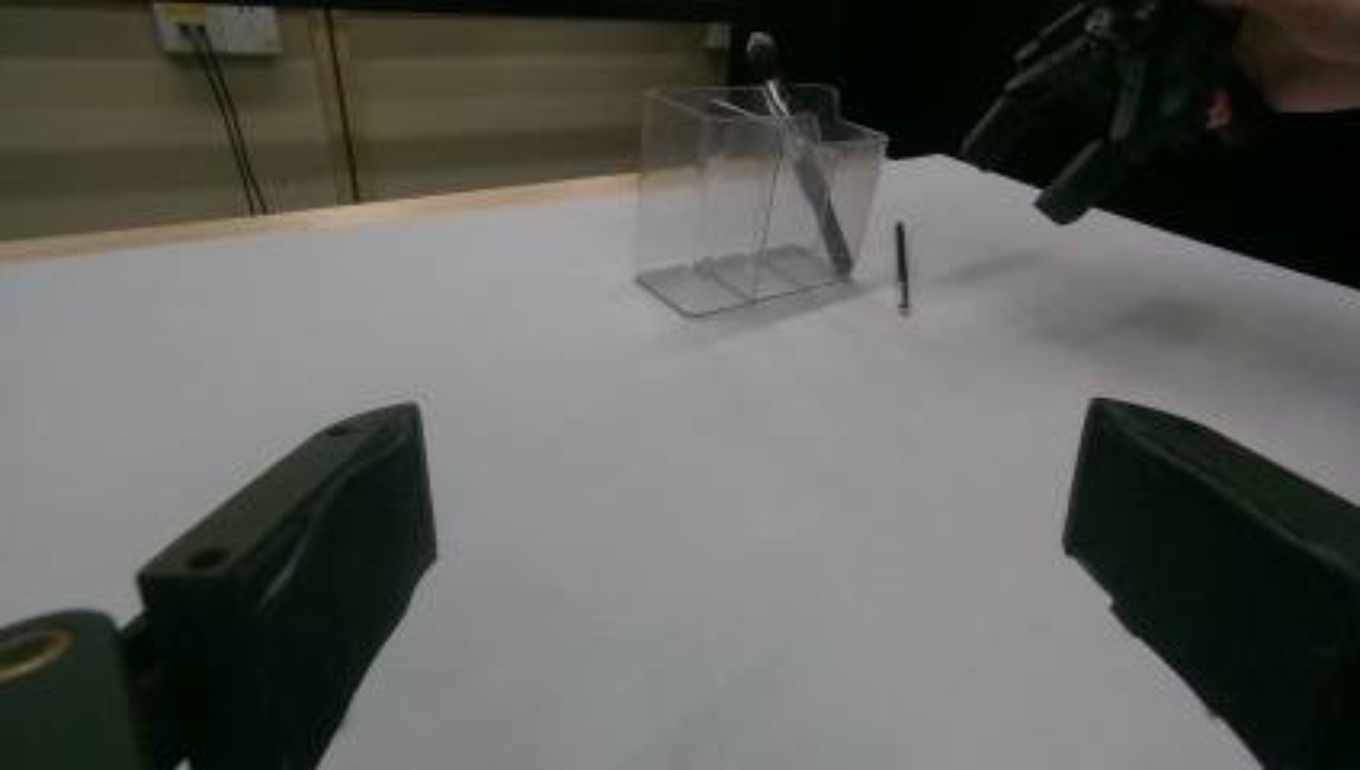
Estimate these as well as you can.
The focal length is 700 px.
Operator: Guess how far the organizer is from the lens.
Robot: I'd say 33.6 cm.
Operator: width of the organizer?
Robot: Something like 13.0 cm.
